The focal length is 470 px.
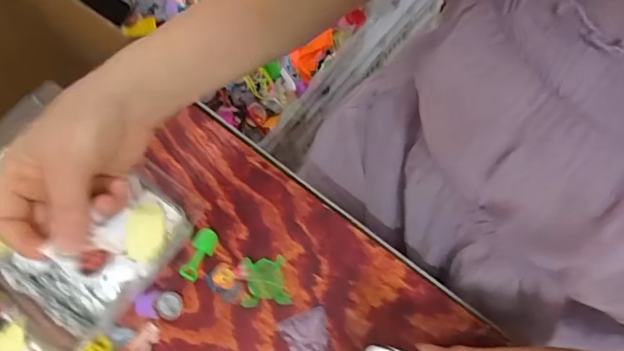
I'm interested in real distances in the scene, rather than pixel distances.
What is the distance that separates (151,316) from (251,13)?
0.907ft

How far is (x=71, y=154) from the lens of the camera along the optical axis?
0.293 metres

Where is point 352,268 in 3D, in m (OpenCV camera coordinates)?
(0.037, 0.087, 0.432)

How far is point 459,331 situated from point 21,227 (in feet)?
1.149

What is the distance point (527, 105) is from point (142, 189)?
33.2 cm

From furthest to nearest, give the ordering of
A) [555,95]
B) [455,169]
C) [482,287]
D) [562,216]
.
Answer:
1. [482,287]
2. [455,169]
3. [562,216]
4. [555,95]

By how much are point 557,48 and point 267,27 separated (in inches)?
8.35

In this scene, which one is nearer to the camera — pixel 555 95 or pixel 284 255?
pixel 555 95

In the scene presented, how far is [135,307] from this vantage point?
421 millimetres

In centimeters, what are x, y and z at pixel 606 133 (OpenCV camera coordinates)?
(13.6, -1.9, 21.4)

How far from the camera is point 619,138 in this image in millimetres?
212

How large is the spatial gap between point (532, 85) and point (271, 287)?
0.291 meters

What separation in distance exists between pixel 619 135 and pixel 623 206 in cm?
3.4

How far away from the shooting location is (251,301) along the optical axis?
1.384 ft

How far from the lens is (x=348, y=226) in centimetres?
44.3

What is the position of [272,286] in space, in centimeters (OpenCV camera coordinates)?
(-3.6, 10.3, 43.1)

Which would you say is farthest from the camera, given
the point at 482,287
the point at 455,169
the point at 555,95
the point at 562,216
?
the point at 482,287

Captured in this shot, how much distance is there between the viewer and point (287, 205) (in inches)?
17.90

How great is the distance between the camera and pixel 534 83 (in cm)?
22.1

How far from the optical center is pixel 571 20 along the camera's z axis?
0.655 feet

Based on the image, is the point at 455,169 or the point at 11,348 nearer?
the point at 455,169

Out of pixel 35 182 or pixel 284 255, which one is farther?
pixel 284 255

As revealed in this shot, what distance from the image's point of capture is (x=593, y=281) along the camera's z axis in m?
0.245
